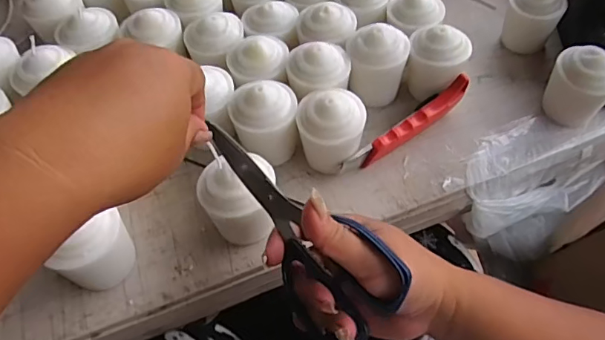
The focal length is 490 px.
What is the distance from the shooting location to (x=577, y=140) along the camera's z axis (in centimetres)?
44.7

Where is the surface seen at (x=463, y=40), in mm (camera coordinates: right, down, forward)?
(149, -120, 436)

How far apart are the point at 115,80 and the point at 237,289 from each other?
0.237 meters

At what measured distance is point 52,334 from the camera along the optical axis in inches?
15.03

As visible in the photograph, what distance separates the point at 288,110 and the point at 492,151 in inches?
7.61

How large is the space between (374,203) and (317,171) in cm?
5.9

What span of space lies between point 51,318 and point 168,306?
0.085 metres

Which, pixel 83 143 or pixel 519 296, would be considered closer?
pixel 83 143

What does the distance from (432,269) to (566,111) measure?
0.239 metres

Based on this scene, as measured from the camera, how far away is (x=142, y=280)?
15.69 inches

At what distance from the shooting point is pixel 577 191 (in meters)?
0.531

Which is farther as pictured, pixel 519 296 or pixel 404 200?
pixel 404 200

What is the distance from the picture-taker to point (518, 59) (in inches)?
20.00

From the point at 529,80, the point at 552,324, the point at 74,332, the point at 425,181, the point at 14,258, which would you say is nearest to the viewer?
the point at 14,258

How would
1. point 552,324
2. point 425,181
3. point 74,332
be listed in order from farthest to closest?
point 425,181 > point 74,332 > point 552,324

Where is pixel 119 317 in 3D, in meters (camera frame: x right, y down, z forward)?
(-0.137, 0.109, 0.387)

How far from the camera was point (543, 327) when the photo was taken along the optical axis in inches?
11.72

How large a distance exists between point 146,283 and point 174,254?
0.030 meters

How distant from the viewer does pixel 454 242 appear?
22.49 inches

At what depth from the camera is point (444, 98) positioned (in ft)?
1.467

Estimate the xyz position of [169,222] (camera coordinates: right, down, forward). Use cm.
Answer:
(-11.1, 4.3, 42.4)

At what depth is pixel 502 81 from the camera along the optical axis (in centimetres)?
49.3

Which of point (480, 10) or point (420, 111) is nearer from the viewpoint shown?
point (420, 111)
